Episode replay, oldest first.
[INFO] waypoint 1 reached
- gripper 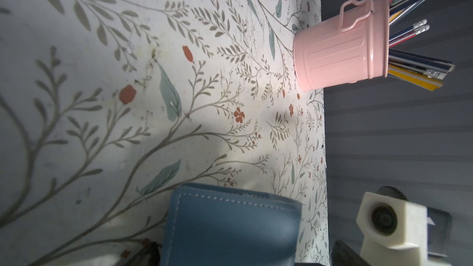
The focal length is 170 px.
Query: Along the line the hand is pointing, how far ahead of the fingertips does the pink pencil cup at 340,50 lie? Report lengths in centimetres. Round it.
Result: 20 cm along the approach axis.
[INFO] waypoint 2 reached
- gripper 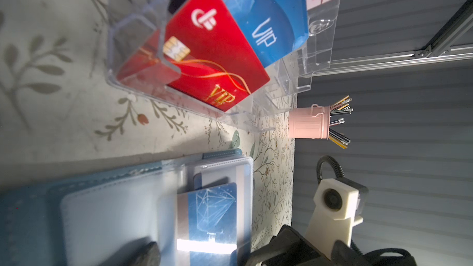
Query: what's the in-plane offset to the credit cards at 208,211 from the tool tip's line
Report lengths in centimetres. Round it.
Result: Roughly 2 cm to the left and 0 cm up.
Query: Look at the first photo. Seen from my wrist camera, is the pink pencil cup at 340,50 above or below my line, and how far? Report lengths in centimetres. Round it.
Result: About 10 cm up.
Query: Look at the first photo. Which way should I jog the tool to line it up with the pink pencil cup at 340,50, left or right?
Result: Right, judging by the image.
